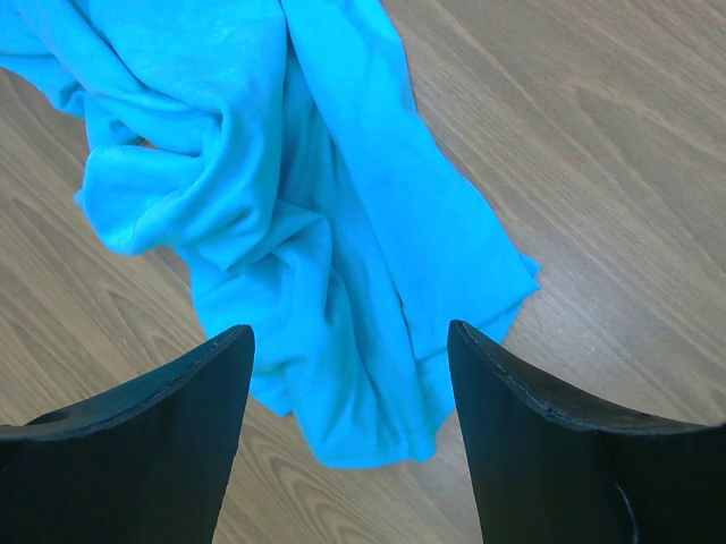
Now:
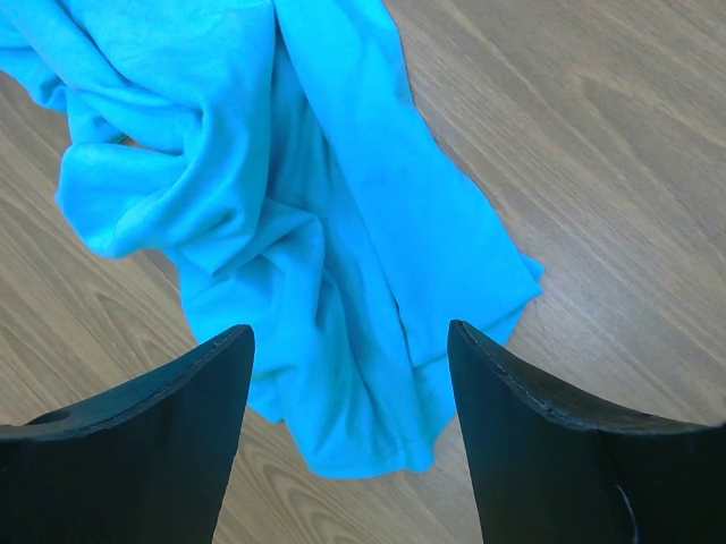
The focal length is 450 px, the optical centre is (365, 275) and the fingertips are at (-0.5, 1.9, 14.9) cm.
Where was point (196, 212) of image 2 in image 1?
[214, 210]
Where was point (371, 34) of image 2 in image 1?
[377, 45]
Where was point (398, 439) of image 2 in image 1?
[401, 430]
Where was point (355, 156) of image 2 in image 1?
[362, 160]
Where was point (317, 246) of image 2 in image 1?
[324, 244]
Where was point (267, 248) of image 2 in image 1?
[277, 246]
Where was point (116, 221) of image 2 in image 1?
[136, 219]
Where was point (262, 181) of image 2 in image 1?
[275, 182]
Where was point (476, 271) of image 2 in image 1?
[476, 269]
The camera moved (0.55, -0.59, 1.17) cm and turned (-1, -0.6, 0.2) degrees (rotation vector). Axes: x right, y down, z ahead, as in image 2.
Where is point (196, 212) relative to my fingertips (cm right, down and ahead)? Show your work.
In image 1: (214, 210)
Lens distortion: small
With the camera's turn undone = (214, 210) rotated by (1, 0.6, -0.2) degrees = (219, 203)
Parallax in x = 219 - 196 = 23 px
Pixels from centre = 219 - 365 = -146 px
Depth = (focal length * move right - pixels from centre * move ahead) / parallax = (450 * 0.55 - (-146) * 1.17) / 23 = (247.5 - (-170.82)) / 23 = 418.32 / 23 = 18.2 cm
Right of the camera = (x - centre x) * depth / focal length = (196 - 365) * 18.2 / 450 = -6.8 cm
Down from the camera = (y - centre y) * depth / focal length = (212 - 275) * 18.2 / 450 = -2.5 cm
From the fingertips = (right, down, depth) - fingertips = (-6.8, -2.5, 18.2) - (-0.5, 1.9, 14.9) = (-6.3, -4.4, 3.3) cm
Would closing now pinch that exact spot? no
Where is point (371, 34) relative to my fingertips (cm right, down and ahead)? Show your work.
In image 1: (377, 45)
Lens distortion: small
With the camera's turn undone = (377, 45) rotated by (1, 0.6, -0.2) degrees = (381, 35)
Parallax in x = 381 - 371 = 10 px
Pixels from centre = 381 - 365 = 16 px
Depth = (focal length * move right - pixels from centre * move ahead) / parallax = (450 * 0.55 - 16 * 1.17) / 10 = (247.5 - 18.72) / 10 = 228.78 / 10 = 22.9 cm
Right of the camera = (x - centre x) * depth / focal length = (371 - 365) * 22.9 / 450 = 0.3 cm
Down from the camera = (y - centre y) * depth / focal length = (34 - 275) * 22.9 / 450 = -12.3 cm
From the fingertips = (right, down, depth) - fingertips = (0.3, -12.3, 22.9) - (-0.5, 1.9, 14.9) = (0.8, -14.2, 8.0) cm
Would closing now pinch that exact spot? no
